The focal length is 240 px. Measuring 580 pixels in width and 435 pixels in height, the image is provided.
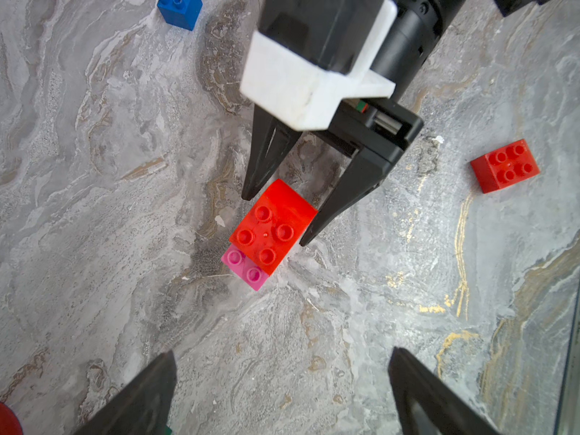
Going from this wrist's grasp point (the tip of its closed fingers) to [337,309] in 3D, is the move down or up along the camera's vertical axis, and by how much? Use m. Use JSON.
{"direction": "down", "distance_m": 0.028}

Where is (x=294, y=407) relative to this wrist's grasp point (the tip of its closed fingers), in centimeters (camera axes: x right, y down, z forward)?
(0.6, 11.0, 12.5)

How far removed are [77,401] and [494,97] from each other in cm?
49.1

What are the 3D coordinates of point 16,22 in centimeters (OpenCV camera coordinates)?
(-31.4, -21.0, 27.4)

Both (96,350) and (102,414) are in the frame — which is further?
(96,350)

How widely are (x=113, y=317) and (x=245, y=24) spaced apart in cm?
31.4

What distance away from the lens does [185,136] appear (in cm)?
25.2

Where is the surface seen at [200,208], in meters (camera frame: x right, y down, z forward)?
(-0.091, -0.008, 0.243)

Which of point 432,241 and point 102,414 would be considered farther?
point 432,241

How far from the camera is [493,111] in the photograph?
0.243 meters

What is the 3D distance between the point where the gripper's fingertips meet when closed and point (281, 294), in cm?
13.8

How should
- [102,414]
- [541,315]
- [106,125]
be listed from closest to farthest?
[102,414]
[541,315]
[106,125]

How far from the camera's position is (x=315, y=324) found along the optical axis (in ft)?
0.741

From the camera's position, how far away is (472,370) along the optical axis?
0.217m

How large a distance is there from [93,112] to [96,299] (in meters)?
0.185

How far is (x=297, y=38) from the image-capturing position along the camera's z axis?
86 mm

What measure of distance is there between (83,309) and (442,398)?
30.4 centimetres

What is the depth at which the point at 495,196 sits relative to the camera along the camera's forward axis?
0.234 m

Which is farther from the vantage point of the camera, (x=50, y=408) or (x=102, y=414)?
(x=50, y=408)

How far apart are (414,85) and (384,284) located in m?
0.186

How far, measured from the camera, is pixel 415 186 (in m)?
0.237

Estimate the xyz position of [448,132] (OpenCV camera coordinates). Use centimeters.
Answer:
(15.2, -7.7, 24.2)

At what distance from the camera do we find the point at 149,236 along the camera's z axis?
242 millimetres

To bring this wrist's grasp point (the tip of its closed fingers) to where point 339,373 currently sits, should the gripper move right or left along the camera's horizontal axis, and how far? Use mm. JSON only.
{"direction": "right", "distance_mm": 47}

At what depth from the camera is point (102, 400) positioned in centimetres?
22.6

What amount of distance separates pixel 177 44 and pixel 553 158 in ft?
1.275

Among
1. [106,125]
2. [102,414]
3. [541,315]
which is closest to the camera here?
[102,414]
